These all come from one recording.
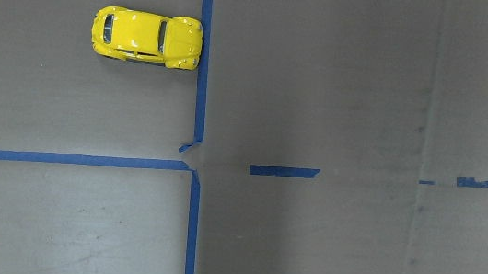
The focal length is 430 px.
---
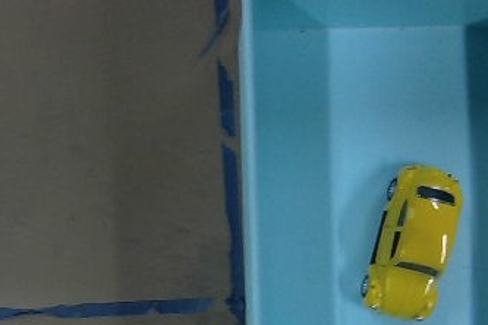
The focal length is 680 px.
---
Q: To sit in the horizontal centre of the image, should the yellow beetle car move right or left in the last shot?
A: left
